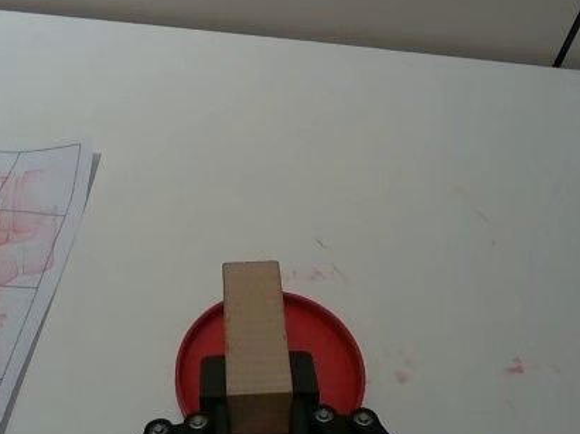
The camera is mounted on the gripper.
distance camera the surface at (101, 50)
Report lengths in centimeters.
31 centimetres.
distance camera the surface at (412, 331)
Report lengths in centimeters.
22 centimetres.
I'd like the distance from the camera to the surface at (377, 284). Report lengths in centimeters.
24 centimetres.
Camera distance of the surface at (109, 256)? Report lengths in centimeters.
23 centimetres.
Compute the depth of the surface at (418, 317) in camera coordinates. Report lengths in centimeters.
23 centimetres.
Guess how far the surface at (62, 4) is from the lens. Report lengths in centimeters.
34 centimetres.
I'd like the distance from the camera to the surface at (78, 84). Report lengths in centimeters.
29 centimetres.
From the surface at (101, 50), how far is the surface at (62, 4)? Report lengths in centimeters.
6 centimetres.
